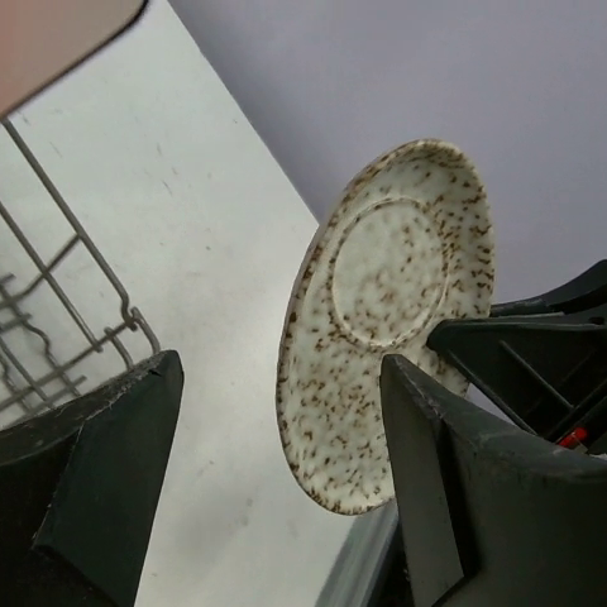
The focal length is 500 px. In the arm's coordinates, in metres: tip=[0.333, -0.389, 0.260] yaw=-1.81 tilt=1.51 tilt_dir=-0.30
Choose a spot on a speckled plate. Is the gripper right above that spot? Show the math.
Speckled plate: at (400, 259)
Going straight down, the gripper lands at: (13, 500)
Offset right in the image ≈ 0.059 m
Offset up in the image ≈ 0.069 m
Image right, in the arm's axes = (cos(yaw), sin(yaw)) = (cos(-1.81), sin(-1.81)) = (-0.237, -0.972)
Image up, in the arm's axes = (-sin(yaw), cos(yaw)) = (0.972, -0.237)
Move = offset right × image right + offset up × image up = 0.059 × (-0.237, -0.972) + 0.069 × (0.972, -0.237) = (0.053, -0.074) m
New position = tip + move = (0.333, -0.389) + (0.053, -0.074) = (0.386, -0.463) m
Length of the move = √(0.053² + (-0.074)²) = 0.091 m
Lined up (within 0.02 m)? 0.091 ≥ 0.02, so no
